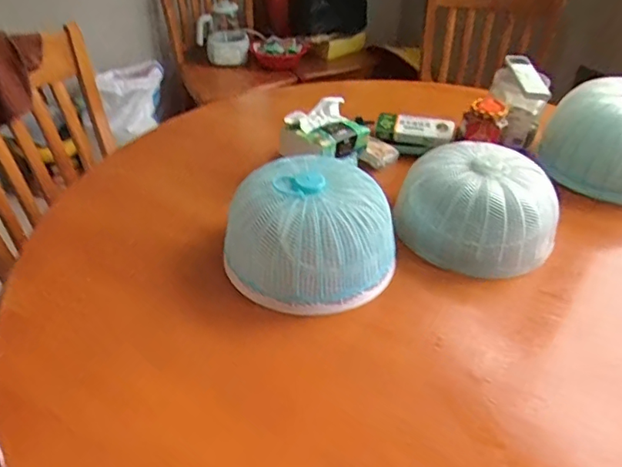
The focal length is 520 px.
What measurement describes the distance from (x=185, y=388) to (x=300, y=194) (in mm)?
275

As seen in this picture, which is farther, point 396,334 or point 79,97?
point 79,97

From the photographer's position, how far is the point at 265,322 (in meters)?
0.677

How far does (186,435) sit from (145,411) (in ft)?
0.189

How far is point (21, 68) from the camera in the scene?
1.043m

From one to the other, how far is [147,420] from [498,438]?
14.98 inches

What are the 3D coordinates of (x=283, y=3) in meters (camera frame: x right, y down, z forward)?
(-0.110, -0.927, 2.104)

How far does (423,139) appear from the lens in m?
0.962

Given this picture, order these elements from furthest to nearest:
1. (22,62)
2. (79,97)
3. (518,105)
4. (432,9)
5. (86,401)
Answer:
1. (432,9)
2. (79,97)
3. (22,62)
4. (518,105)
5. (86,401)

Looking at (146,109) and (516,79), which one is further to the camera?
(146,109)

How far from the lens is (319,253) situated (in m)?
0.662

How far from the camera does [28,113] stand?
1097 mm

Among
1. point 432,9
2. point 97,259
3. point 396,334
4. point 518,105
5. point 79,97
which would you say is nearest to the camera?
point 396,334

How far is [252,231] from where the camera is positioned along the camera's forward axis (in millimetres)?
671

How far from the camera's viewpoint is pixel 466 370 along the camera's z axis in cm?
63.0

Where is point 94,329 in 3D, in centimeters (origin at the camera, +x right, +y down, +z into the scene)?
(-27.4, 12.1, 66.0)

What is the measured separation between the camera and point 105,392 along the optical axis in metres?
0.592

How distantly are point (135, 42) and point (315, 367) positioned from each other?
185.0 centimetres

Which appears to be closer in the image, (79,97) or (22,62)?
(22,62)

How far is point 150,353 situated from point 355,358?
249mm

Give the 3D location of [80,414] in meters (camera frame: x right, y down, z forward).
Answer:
(-0.252, 0.198, 0.569)

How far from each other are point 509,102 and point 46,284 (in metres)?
0.811

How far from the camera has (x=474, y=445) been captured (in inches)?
21.85
